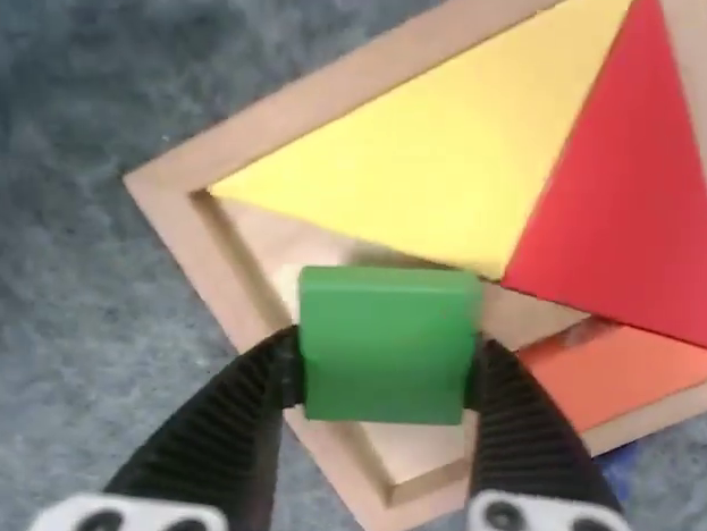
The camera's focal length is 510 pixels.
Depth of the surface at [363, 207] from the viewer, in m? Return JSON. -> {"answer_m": 0.110}
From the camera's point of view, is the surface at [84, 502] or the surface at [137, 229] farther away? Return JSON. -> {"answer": "surface at [137, 229]"}
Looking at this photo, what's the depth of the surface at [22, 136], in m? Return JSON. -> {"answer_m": 0.110}
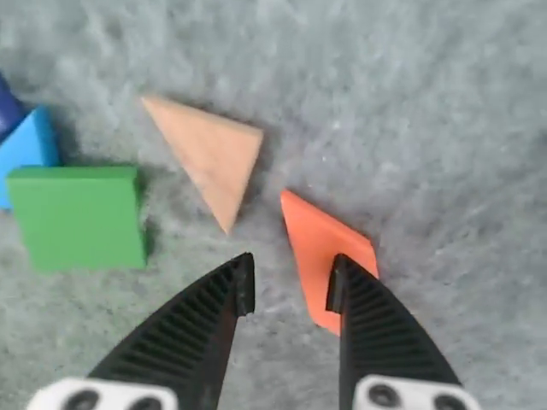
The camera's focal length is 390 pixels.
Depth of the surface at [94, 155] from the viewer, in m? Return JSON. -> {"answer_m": 0.123}
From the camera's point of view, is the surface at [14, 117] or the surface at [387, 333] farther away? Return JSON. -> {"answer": "surface at [14, 117]"}
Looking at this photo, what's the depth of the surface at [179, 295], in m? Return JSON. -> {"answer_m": 0.103}
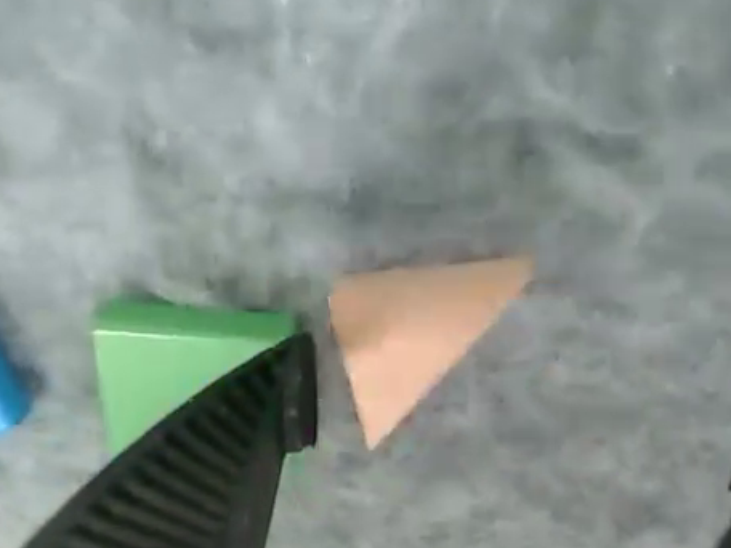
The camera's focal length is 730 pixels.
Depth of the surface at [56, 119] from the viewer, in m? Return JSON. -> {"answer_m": 0.121}
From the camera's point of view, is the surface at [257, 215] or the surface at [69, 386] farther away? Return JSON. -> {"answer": "surface at [69, 386]"}
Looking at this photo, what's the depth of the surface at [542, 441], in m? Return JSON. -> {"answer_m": 0.151}
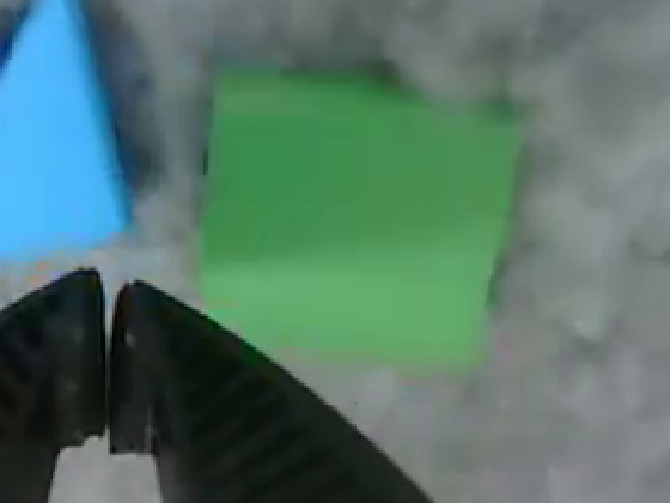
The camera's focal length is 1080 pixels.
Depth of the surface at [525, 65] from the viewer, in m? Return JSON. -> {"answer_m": 0.136}
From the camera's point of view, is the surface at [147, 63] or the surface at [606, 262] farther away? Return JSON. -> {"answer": "surface at [606, 262]"}
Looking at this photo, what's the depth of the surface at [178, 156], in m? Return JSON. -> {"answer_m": 0.139}
